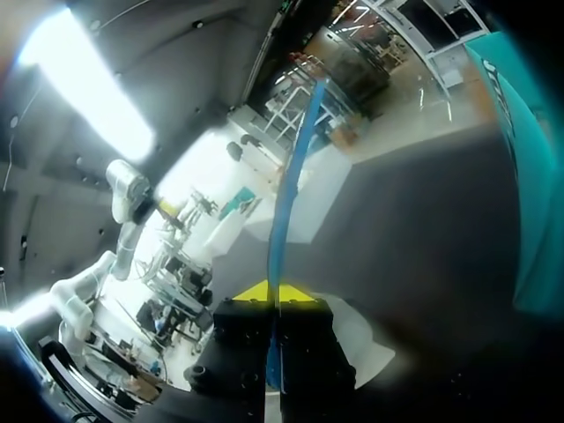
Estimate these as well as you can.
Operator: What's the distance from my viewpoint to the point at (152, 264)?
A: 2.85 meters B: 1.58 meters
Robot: B: 1.58 meters
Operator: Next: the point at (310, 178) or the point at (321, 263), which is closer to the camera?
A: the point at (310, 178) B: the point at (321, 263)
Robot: B: the point at (321, 263)
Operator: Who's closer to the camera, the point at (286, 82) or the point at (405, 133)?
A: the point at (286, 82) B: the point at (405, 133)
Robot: B: the point at (405, 133)
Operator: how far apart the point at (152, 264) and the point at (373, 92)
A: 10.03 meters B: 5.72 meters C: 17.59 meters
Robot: B: 5.72 meters
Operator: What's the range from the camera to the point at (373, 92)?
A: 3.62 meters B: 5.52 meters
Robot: A: 3.62 meters
